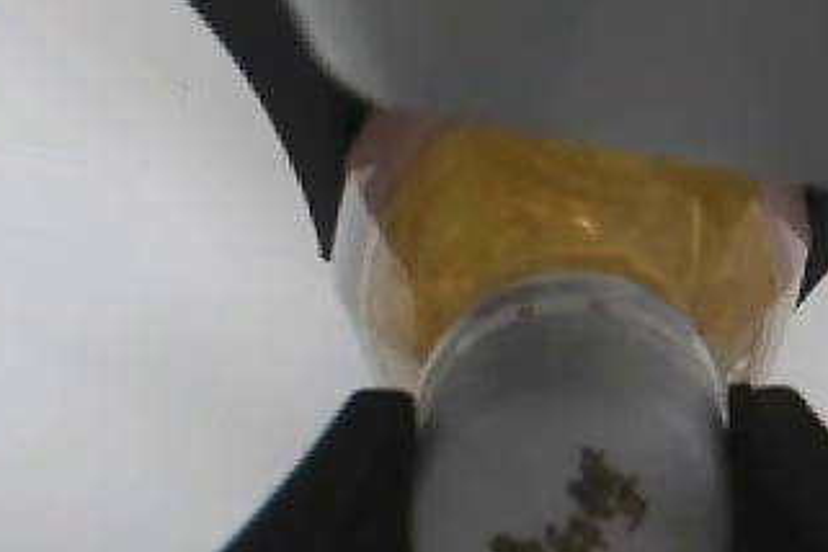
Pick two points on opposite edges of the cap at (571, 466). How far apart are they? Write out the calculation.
Actual size ≈ 2.5 cm
Opposite edges: (419, 466), (723, 466)
Size in pixels = 723 − 419 = 304 px
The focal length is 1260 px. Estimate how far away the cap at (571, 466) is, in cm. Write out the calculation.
Depth = focal length × actual size ÷ size in pixels = 1260 × 2.5 ÷ 304 = 10.4 cm
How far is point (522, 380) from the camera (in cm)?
10.2
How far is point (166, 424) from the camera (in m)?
0.31
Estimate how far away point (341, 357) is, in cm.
31.9
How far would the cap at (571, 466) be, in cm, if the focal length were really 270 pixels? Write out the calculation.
Depth = focal length × actual size ÷ size in pixels = 270 × 2.5 ÷ 304 = 2.2 cm
